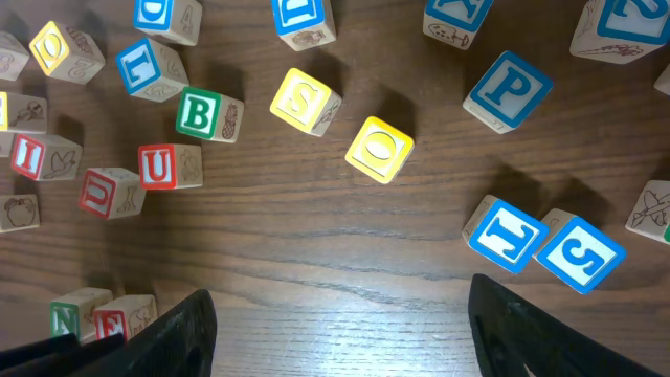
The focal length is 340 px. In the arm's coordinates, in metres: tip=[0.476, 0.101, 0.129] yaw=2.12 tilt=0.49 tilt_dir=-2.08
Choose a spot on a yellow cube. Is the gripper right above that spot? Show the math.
Yellow cube: at (380, 150)
Where the gripper would land: (383, 238)
Gap right in the image ~ 0.002 m
Gap up in the image ~ 0.054 m
Image right, in the arm's axes = (cos(yaw), sin(yaw)) = (cos(2.12), sin(2.12)) = (-0.522, 0.853)
Image up, in the arm's axes = (-sin(yaw), cos(yaw)) = (-0.853, -0.522)
Move = gap right * image right + gap up * image up = 0.002 * (-0.522, 0.853) + 0.054 * (-0.853, -0.522) = (-0.047, -0.026) m
Goal = tip + move = (0.476, 0.101) + (-0.047, -0.026) = (0.429, 0.075) m
Length of the move = sqrt((-0.047)**2 + (-0.026)**2) = 0.054 m
Lined up (within 0.02 m)? 0.054 >= 0.02, so no
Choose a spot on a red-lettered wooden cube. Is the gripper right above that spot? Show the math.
Red-lettered wooden cube: at (171, 161)
Where the gripper would land: (383, 238)
Gap right in the image ~ -0.138 m
Gap up in the image ~ 0.049 m
Image right, in the arm's axes = (cos(yaw), sin(yaw)) = (cos(2.12), sin(2.12)) = (-0.522, 0.853)
Image up, in the arm's axes = (-sin(yaw), cos(yaw)) = (-0.853, -0.522)
Move = gap right * image right + gap up * image up = -0.138 * (-0.522, 0.853) + 0.049 * (-0.853, -0.522) = (0.030, -0.143) m
Goal = tip + move = (0.476, 0.101) + (0.030, -0.143) = (0.506, -0.042) m
Length of the move = sqrt(0.030**2 + (-0.143)**2) = 0.146 m
Lined up (within 0.02 m)? 0.146 >= 0.02, so no
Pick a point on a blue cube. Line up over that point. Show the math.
Blue cube: at (580, 254)
Where the gripper would land: (383, 238)
Gap right in the image ~ 0.102 m
Gap up in the image ~ 0.001 m
Image right, in the arm's axes = (cos(yaw), sin(yaw)) = (cos(2.12), sin(2.12)) = (-0.522, 0.853)
Image up, in the arm's axes = (-sin(yaw), cos(yaw)) = (-0.853, -0.522)
Move = gap right * image right + gap up * image up = 0.102 * (-0.522, 0.853) + 0.001 * (-0.853, -0.522) = (-0.054, 0.086) m
Goal = tip + move = (0.476, 0.101) + (-0.054, 0.086) = (0.422, 0.187) m
Length of the move = sqrt((-0.054)**2 + 0.086**2) = 0.102 m
Already lined up (within 0.02 m)? 0.102 >= 0.02, so no
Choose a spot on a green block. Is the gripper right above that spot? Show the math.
Green block: at (201, 101)
Where the gripper would land: (383, 238)
Gap right in the image ~ -0.114 m
Gap up in the image ~ 0.088 m
Image right, in the arm's axes = (cos(yaw), sin(yaw)) = (cos(2.12), sin(2.12)) = (-0.522, 0.853)
Image up, in the arm's axes = (-sin(yaw), cos(yaw)) = (-0.853, -0.522)
Move = gap right * image right + gap up * image up = -0.114 * (-0.522, 0.853) + 0.088 * (-0.853, -0.522) = (-0.016, -0.143) m
Goal = tip + move = (0.476, 0.101) + (-0.016, -0.143) = (0.460, -0.042) m
Length of the move = sqrt((-0.016)**2 + (-0.143)**2) = 0.144 m
Lined up (within 0.02 m)? 0.144 >= 0.02, so no
